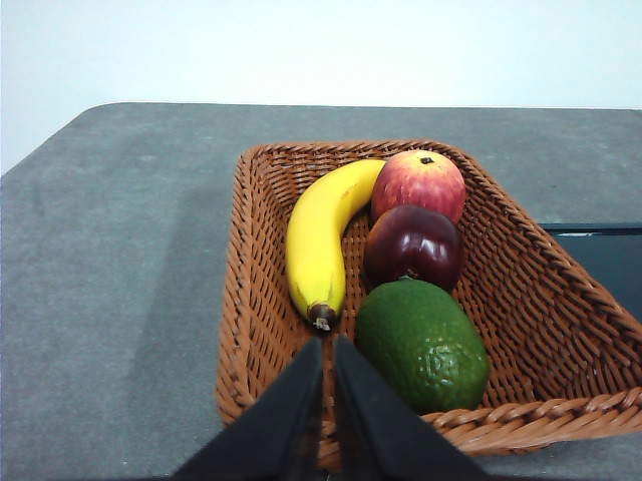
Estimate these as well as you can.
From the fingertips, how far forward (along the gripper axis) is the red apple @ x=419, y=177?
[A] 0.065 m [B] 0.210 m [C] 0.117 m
[B]

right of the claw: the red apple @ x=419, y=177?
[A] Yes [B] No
[A]

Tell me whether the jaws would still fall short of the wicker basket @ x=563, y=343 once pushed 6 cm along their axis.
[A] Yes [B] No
[A]

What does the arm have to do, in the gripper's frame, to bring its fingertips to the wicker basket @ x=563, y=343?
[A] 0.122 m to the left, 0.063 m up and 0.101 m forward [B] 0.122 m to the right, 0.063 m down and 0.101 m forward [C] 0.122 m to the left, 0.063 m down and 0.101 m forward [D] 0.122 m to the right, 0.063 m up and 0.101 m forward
[B]

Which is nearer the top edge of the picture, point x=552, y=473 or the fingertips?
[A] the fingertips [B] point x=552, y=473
[A]

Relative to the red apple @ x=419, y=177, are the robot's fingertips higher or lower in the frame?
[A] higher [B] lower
[B]

